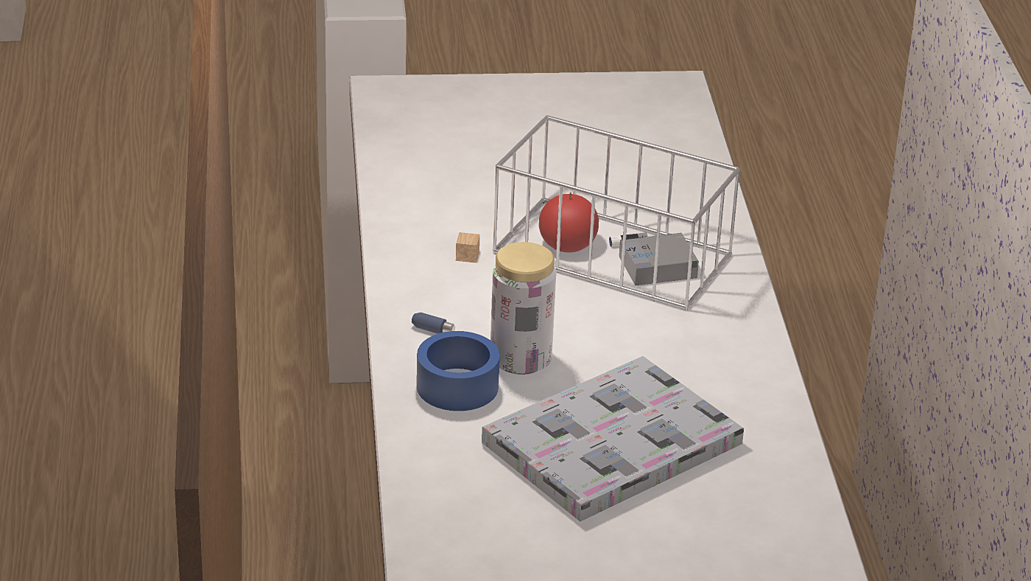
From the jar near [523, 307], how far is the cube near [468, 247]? That's roughly 0.3 m.
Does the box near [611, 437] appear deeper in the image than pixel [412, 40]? No
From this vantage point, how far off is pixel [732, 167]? I'd estimate 3.2 m.
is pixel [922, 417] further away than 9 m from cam No
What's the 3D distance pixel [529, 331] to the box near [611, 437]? Straight line: 0.2 m.
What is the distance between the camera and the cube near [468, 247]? About 3.2 m from the camera.
